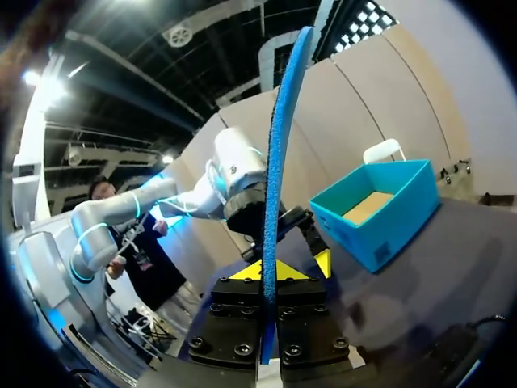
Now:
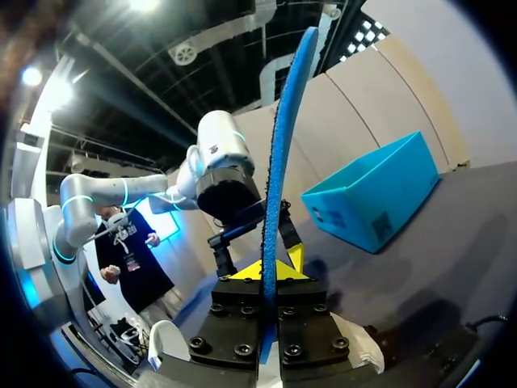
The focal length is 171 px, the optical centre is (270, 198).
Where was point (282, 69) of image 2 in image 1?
[281, 47]
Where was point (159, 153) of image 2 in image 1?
[157, 135]
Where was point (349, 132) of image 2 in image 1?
[353, 120]
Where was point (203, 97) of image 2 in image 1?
[201, 76]
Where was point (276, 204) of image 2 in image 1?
moved
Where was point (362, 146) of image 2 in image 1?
[367, 136]
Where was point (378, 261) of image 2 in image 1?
[378, 280]
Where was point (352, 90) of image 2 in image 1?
[358, 77]
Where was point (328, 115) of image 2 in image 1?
[332, 101]
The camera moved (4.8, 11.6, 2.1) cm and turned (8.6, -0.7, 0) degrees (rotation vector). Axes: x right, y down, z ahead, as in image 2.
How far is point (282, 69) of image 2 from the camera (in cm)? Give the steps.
Same point in image 1: (281, 47)
Lens distortion: too large to triangulate
Depth by eye ≈ 419.4 cm
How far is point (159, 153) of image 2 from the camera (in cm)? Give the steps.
Same point in image 1: (157, 135)
Lens distortion: too large to triangulate
Depth by eye ≈ 497.0 cm
